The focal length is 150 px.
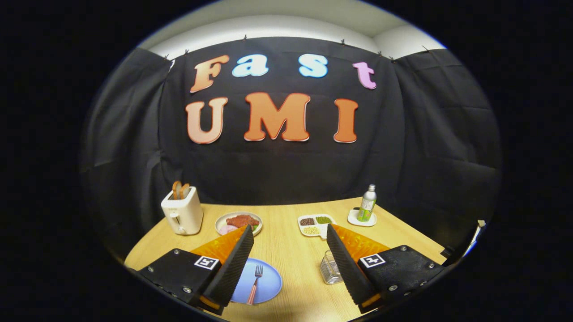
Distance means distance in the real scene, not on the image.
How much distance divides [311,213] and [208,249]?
60.9 cm

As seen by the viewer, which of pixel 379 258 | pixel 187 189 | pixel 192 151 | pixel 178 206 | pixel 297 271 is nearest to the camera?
pixel 379 258

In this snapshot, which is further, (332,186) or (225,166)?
(332,186)

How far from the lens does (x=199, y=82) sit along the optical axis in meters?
0.625

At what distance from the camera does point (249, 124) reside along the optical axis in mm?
724

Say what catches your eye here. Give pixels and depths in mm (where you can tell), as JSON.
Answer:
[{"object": "wire cutlery holder", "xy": [330, 268]}, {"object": "blue plate", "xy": [268, 286]}, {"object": "green bottle", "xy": [368, 204], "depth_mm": 493}, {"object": "white toaster", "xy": [182, 213], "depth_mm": 381}]

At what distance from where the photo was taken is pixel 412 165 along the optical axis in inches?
28.80

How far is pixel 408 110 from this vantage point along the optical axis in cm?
70.0

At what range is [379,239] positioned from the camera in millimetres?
399

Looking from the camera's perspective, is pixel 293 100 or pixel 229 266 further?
pixel 293 100

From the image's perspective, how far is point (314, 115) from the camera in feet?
2.403

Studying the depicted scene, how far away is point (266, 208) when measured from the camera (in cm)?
69.5

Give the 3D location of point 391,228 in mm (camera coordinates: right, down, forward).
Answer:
(422, 294, 446)

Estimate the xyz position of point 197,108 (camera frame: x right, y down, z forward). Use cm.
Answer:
(-54.9, -39.6, 67.6)

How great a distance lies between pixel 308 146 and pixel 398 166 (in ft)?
2.250

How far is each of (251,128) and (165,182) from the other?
2.392ft

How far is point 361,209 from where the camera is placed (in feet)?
1.711

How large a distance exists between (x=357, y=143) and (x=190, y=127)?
1.001 meters
